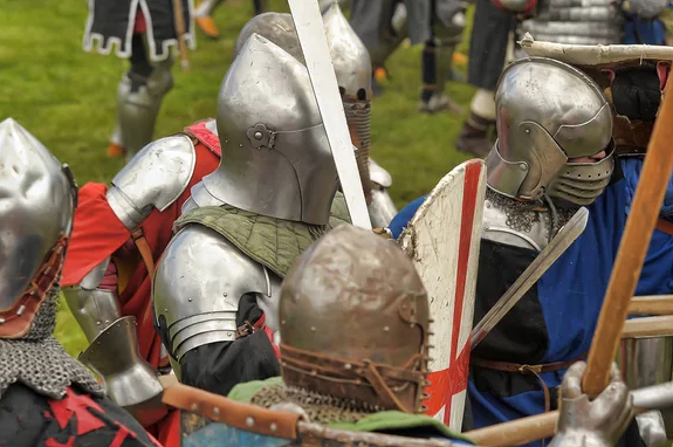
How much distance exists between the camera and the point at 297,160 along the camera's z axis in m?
4.75

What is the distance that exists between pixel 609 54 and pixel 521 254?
779 millimetres

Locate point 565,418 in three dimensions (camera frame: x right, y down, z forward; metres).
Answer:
(0.40, 0.34, 3.17)

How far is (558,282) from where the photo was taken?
535 cm

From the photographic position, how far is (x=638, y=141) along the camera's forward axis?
19.4ft

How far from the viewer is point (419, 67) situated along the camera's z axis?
52.7 feet

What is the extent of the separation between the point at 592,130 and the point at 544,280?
459 mm

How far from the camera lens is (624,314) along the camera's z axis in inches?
122

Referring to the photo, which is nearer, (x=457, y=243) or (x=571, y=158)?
(x=457, y=243)

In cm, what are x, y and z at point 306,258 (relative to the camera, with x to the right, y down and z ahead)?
(-5, 6, 330)

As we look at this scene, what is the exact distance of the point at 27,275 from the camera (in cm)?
360

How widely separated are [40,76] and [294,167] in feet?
34.7

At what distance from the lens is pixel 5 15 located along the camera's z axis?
17.4 metres

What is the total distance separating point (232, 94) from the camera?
4749 millimetres

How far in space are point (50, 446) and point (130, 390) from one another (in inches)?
73.5

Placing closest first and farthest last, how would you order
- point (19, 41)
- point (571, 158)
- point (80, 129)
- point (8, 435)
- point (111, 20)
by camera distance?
1. point (8, 435)
2. point (571, 158)
3. point (111, 20)
4. point (80, 129)
5. point (19, 41)

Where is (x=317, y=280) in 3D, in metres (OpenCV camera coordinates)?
(-0.03, 0.10, 3.23)

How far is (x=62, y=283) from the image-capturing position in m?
5.60

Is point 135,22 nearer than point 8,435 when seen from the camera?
No

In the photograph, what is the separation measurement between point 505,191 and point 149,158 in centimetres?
108

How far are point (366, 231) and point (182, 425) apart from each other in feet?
1.59

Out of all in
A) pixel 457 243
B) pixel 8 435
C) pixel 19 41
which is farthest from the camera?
pixel 19 41

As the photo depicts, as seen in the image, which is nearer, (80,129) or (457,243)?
(457,243)
